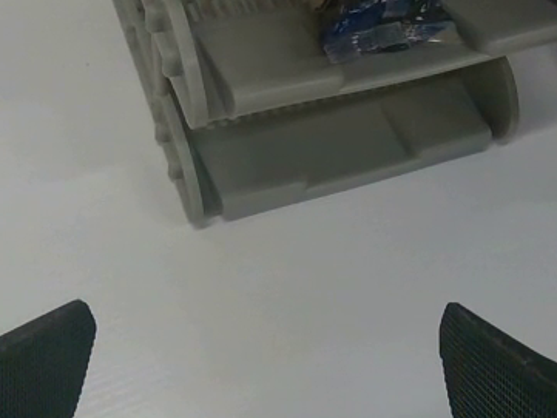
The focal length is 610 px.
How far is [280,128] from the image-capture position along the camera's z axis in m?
0.420

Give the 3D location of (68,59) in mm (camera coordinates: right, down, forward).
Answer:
(-150, -107, 441)

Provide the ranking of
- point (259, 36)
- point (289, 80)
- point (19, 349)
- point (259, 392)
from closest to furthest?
point (19, 349), point (289, 80), point (259, 36), point (259, 392)

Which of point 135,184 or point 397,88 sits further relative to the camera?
point 397,88

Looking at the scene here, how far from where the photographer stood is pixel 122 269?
37.1 cm

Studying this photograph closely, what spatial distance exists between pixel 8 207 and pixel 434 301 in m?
0.276

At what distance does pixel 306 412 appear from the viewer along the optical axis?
34.3 centimetres

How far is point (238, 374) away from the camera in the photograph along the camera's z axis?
34.9 centimetres

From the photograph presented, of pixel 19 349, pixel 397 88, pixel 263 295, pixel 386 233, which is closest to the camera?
pixel 19 349

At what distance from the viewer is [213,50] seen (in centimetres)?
30.3

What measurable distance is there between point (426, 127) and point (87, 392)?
0.284 metres

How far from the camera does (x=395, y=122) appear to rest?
435 millimetres

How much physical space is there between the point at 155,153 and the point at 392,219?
0.547 ft

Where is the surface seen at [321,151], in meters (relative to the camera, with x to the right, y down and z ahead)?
(0.029, -0.038, 0.415)

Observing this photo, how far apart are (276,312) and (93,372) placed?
112mm

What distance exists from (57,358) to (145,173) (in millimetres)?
288

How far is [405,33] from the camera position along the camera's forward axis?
0.323 metres

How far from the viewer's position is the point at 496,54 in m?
0.329

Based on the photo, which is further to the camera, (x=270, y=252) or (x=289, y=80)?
(x=270, y=252)

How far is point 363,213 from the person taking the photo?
0.411m

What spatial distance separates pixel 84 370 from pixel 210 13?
0.244 meters

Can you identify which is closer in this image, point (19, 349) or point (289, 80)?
point (19, 349)

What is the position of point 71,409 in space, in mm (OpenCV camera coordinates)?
(-46, 45, 133)
